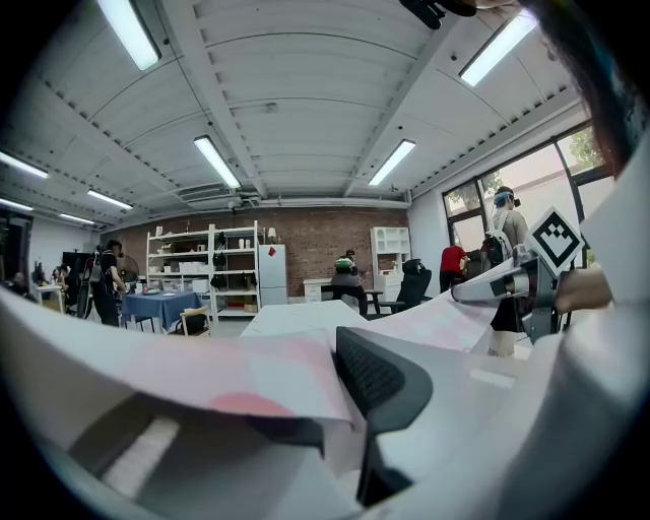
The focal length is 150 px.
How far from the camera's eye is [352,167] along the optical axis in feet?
8.50

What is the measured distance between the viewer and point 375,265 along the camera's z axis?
3.56 meters

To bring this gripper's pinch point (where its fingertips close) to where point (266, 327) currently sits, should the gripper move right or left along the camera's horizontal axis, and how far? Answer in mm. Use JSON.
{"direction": "left", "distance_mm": 356}

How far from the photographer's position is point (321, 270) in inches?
141.36

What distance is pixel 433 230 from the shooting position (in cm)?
315.3

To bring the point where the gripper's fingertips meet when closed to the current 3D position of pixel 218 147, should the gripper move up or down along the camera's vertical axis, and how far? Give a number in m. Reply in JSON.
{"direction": "up", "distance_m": 1.706}

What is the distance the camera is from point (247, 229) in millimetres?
2752

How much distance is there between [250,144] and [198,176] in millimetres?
1393

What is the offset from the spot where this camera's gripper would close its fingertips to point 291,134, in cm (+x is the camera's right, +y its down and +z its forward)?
(-49.7, -175.6, 162.4)

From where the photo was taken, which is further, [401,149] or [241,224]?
[241,224]

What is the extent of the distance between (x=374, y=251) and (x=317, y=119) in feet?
9.50

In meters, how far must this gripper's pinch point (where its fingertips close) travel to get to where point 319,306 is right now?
1.17

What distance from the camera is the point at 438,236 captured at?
119.02 inches

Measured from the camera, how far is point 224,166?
66.76 inches

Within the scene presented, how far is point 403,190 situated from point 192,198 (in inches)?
196.09

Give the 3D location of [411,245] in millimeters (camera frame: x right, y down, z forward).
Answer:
(2305, -360, 3877)

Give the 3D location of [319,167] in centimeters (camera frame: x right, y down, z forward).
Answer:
(-15.1, -167.8, 255.9)

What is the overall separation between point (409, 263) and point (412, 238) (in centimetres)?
277.4

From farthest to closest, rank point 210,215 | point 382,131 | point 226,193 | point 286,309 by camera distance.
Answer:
point 210,215 → point 226,193 → point 382,131 → point 286,309

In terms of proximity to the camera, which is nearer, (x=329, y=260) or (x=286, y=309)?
(x=286, y=309)

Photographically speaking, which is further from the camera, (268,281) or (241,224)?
(241,224)

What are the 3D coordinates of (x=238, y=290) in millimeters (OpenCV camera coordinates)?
(-1835, 671, 2845)

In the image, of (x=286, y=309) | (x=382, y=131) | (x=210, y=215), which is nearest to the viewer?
(x=286, y=309)

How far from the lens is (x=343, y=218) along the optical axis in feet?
12.25

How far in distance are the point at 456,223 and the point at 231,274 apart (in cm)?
521.8

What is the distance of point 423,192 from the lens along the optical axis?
3187mm

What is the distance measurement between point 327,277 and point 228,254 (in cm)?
236.5
